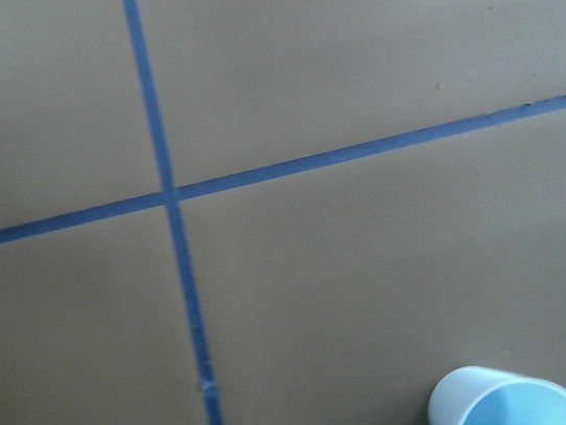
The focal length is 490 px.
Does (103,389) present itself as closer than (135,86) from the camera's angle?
Yes

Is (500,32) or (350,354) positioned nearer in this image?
(350,354)

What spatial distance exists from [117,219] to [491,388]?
0.257m

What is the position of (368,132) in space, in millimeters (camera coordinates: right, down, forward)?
(58, -54, 333)

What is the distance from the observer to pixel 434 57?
33.8 centimetres

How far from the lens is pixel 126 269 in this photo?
32.5 cm

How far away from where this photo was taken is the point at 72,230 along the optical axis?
1.078 feet

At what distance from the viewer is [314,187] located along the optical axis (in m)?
0.329

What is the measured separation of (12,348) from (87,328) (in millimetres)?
51

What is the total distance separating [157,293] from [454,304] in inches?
7.71

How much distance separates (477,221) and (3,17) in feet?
1.170

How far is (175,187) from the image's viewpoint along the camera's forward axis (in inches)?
13.01

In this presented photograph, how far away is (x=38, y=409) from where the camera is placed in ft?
1.036

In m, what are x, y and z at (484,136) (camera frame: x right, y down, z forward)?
(0.138, -0.052, 0.332)

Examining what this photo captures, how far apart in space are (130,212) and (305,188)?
0.389ft

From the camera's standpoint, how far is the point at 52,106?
0.338m

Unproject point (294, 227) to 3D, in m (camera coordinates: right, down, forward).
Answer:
(0.007, 0.010, 0.326)

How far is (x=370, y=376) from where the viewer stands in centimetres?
31.5

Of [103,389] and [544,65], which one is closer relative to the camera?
[103,389]

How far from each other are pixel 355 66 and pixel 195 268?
0.176 m

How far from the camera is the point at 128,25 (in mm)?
342
